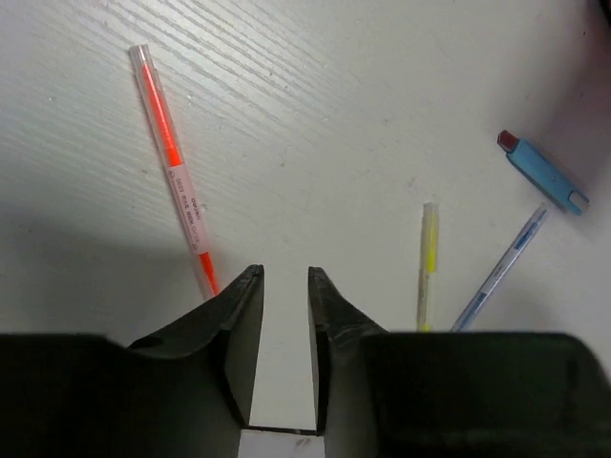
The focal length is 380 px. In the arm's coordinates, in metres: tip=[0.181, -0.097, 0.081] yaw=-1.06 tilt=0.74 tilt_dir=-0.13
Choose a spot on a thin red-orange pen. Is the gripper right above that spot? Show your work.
Thin red-orange pen: pixel (189, 210)
Where the gripper would land: (228, 227)
Offset right in the image ≈ -0.021 m
Offset up in the image ≈ 0.013 m
Image right, in the arm's axes = (cos(yaw), sin(yaw)) = (cos(-1.06), sin(-1.06)) = (0.489, -0.872)
Image up, in the arm's axes = (-sin(yaw), cos(yaw)) = (0.872, 0.489)
Move = offset right * image right + offset up * image up = -0.021 * (0.489, -0.872) + 0.013 * (0.872, 0.489) = (0.001, 0.025) m
Goal = tip + move = (0.181, -0.097) + (0.001, 0.025) = (0.182, -0.072) m
Distance to move = sqrt(0.001^2 + 0.025^2) = 0.025 m
Lined up (within 0.02 m)? 0.025 >= 0.02, so no
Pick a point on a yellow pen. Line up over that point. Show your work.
Yellow pen: pixel (430, 239)
Where the gripper would land: (228, 227)
Offset right in the image ≈ 0.153 m
Offset up in the image ≈ -0.030 m
Image right, in the arm's axes = (cos(yaw), sin(yaw)) = (cos(-1.06), sin(-1.06)) = (0.489, -0.872)
Image up, in the arm's axes = (-sin(yaw), cos(yaw)) = (0.872, 0.489)
Move = offset right * image right + offset up * image up = 0.153 * (0.489, -0.872) + (-0.030) * (0.872, 0.489) = (0.049, -0.148) m
Goal = tip + move = (0.181, -0.097) + (0.049, -0.148) = (0.230, -0.245) m
Distance to move = sqrt(0.049^2 + (-0.148)^2) = 0.156 m
Lined up before moving (within 0.02 m)? 0.156 >= 0.02, so no
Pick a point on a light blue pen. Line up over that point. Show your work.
Light blue pen: pixel (531, 226)
Where the gripper would land: (228, 227)
Offset right in the image ≈ 0.274 m
Offset up in the image ≈ -0.035 m
Image right, in the arm's axes = (cos(yaw), sin(yaw)) = (cos(-1.06), sin(-1.06)) = (0.489, -0.872)
Image up, in the arm's axes = (-sin(yaw), cos(yaw)) = (0.872, 0.489)
Move = offset right * image right + offset up * image up = 0.274 * (0.489, -0.872) + (-0.035) * (0.872, 0.489) = (0.103, -0.256) m
Goal = tip + move = (0.181, -0.097) + (0.103, -0.256) = (0.284, -0.353) m
Distance to move = sqrt(0.103^2 + (-0.256)^2) = 0.276 m
Lined up before moving (within 0.02 m)? 0.276 >= 0.02, so no
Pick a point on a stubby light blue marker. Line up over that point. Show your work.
Stubby light blue marker: pixel (527, 159)
Where the gripper would land: (228, 227)
Offset right in the image ≈ 0.242 m
Offset up in the image ≈ 0.026 m
Image right, in the arm's axes = (cos(yaw), sin(yaw)) = (cos(-1.06), sin(-1.06)) = (0.489, -0.872)
Image up, in the arm's axes = (-sin(yaw), cos(yaw)) = (0.872, 0.489)
Move = offset right * image right + offset up * image up = 0.242 * (0.489, -0.872) + 0.026 * (0.872, 0.489) = (0.141, -0.198) m
Goal = tip + move = (0.181, -0.097) + (0.141, -0.198) = (0.322, -0.295) m
Distance to move = sqrt(0.141^2 + (-0.198)^2) = 0.243 m
Lined up before moving (within 0.02 m)? 0.243 >= 0.02, so no
